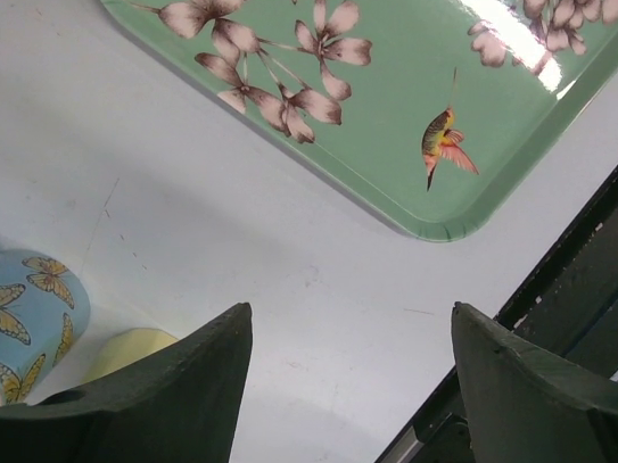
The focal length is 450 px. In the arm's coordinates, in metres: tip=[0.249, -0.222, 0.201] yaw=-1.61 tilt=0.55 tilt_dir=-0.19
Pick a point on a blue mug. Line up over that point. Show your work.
Blue mug: at (38, 298)
Going straight down, the gripper lands at: (330, 196)
Offset right in the image: about -0.193 m
Offset up in the image: about -0.053 m
Image right, in the arm's axes = (cos(yaw), sin(yaw)) = (cos(-1.61), sin(-1.61)) = (-0.039, -0.999)
Image up, in the arm's axes = (-sin(yaw), cos(yaw)) = (0.999, -0.039)
Move = offset right * image right + offset up * image up = -0.193 * (-0.039, -0.999) + (-0.053) * (0.999, -0.039) = (-0.045, 0.195) m
Target = tip + move = (0.249, -0.222) + (-0.045, 0.195) = (0.204, -0.027) m
Distance to move = sqrt((-0.045)^2 + 0.195^2) = 0.200 m
Lined up before the move (within 0.02 m)? 0.200 >= 0.02, so no
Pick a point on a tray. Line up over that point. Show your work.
Tray: at (342, 68)
Going straight down, the gripper lands at: (330, 196)
Offset right in the image: about 0.010 m
Offset up in the image: about 0.087 m
Image right, in the arm's axes = (cos(yaw), sin(yaw)) = (cos(-1.61), sin(-1.61)) = (-0.039, -0.999)
Image up, in the arm's axes = (-sin(yaw), cos(yaw)) = (0.999, -0.039)
Move = offset right * image right + offset up * image up = 0.010 * (-0.039, -0.999) + 0.087 * (0.999, -0.039) = (0.087, -0.013) m
Target = tip + move = (0.249, -0.222) + (0.087, -0.013) = (0.336, -0.235) m
Distance to move = sqrt(0.087^2 + (-0.013)^2) = 0.088 m
Lined up before the move (within 0.02 m)? 0.088 >= 0.02, so no
